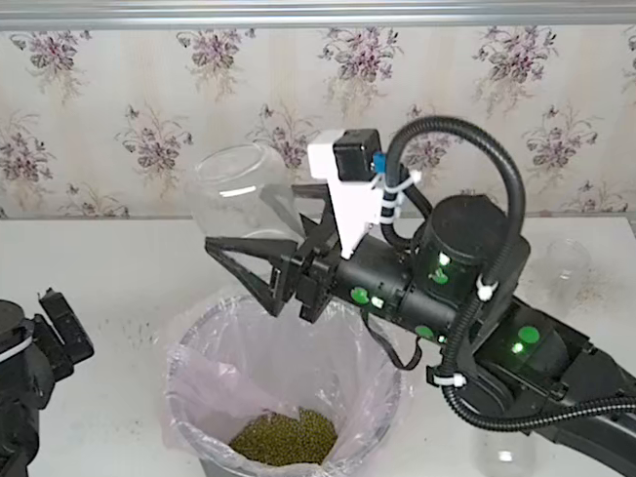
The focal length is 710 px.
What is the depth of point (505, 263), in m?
0.466
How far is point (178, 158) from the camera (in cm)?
118.3
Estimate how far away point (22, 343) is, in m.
0.511
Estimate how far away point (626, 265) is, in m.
1.198
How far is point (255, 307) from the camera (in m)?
0.781
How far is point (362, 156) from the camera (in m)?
0.499
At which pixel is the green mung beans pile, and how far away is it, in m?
(301, 436), 0.925 m
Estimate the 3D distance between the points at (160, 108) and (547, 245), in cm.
62.4
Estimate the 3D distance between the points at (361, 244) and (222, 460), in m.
0.255
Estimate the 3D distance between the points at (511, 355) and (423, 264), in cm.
9.2
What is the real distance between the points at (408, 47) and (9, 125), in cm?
63.1
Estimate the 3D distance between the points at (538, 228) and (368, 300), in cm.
79.3
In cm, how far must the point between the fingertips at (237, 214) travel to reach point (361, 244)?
11.3
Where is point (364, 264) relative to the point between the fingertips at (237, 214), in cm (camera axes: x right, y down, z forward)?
10.2, 4.4, -4.9
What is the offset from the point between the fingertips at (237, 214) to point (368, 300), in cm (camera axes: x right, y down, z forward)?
10.6, 7.2, -4.4
